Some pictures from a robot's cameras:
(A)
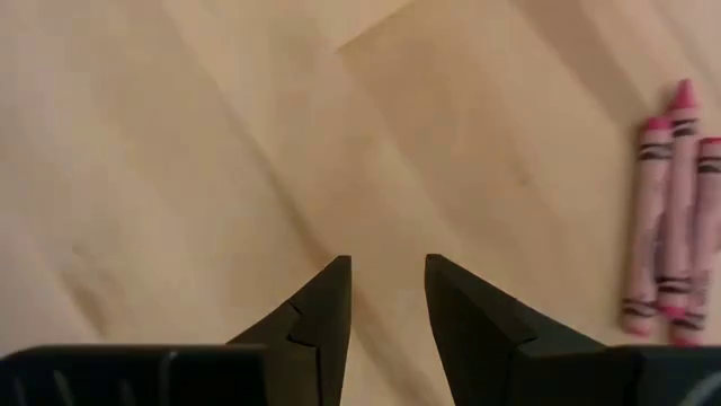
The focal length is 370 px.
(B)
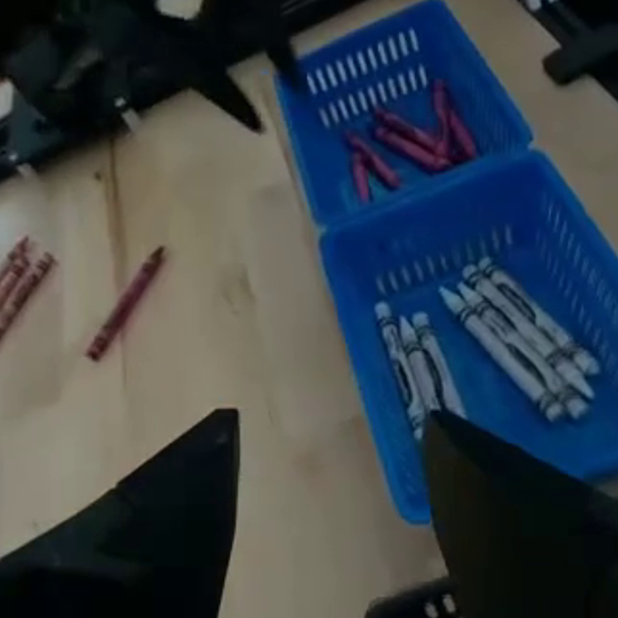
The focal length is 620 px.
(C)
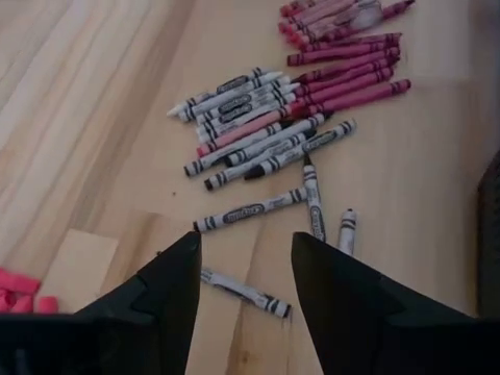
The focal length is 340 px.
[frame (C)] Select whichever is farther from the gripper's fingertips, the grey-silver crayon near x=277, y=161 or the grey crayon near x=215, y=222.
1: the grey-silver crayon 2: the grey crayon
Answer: 1
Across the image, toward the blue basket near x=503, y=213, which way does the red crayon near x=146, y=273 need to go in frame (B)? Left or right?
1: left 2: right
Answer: 2
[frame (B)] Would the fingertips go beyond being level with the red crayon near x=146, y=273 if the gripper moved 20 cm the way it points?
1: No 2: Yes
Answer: 1
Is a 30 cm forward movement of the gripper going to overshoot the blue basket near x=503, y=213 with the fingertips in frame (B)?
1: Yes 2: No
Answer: 1
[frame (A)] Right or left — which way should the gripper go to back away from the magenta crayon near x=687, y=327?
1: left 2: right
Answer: 1
